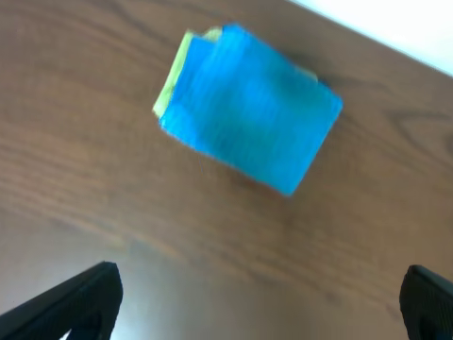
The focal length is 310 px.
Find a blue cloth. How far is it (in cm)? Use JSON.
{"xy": [252, 111], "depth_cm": 30.2}
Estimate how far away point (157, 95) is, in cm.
33.6
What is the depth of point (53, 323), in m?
0.066
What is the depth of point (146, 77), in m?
0.337
